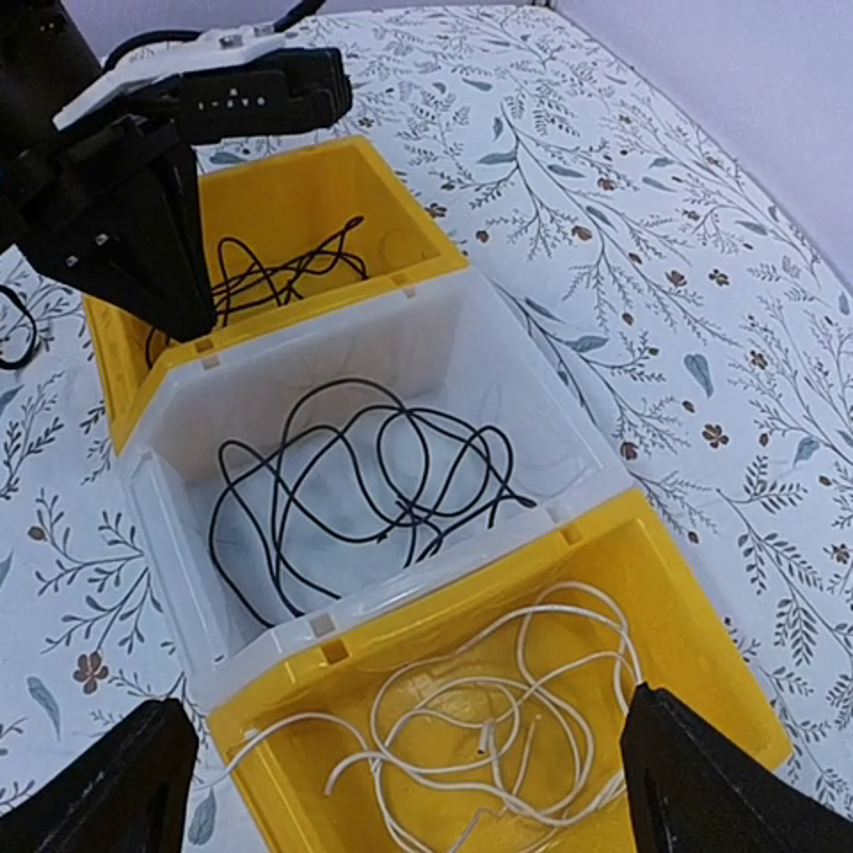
Q: is the robot hand on the right or left of the translucent white plastic bin located at <439, 342> in this shot?
A: left
Q: what's the camera-frame offset from the translucent white plastic bin located at <439, 342> to the yellow bin located at <617, 550> (left/right, up/down, forward/back)? Report lengths in inches. Count left and down and forward as positive.
A: -2, 3, -3
